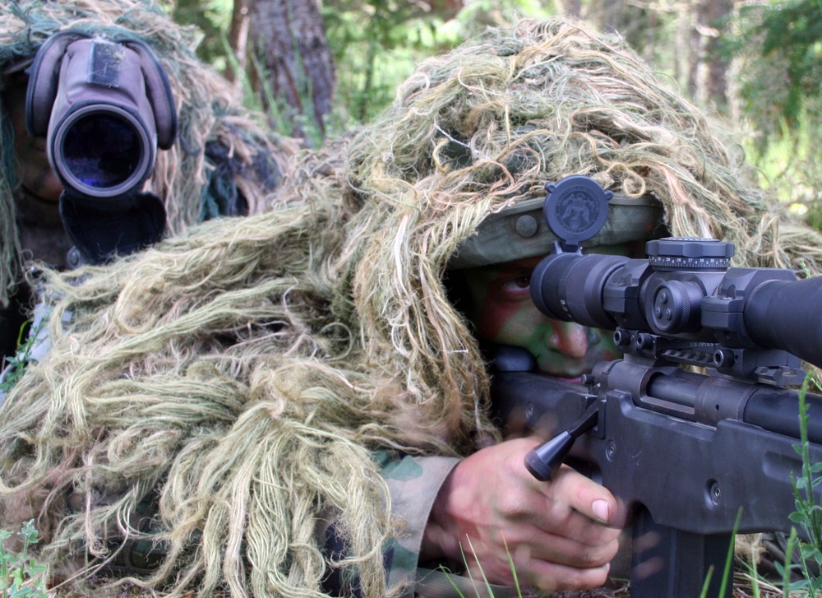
gripper opening for the spotting scope objective lens at (102,151):
8.0 cm
distance camera to the spotting scope objective lens at (102,151):
97.7 cm
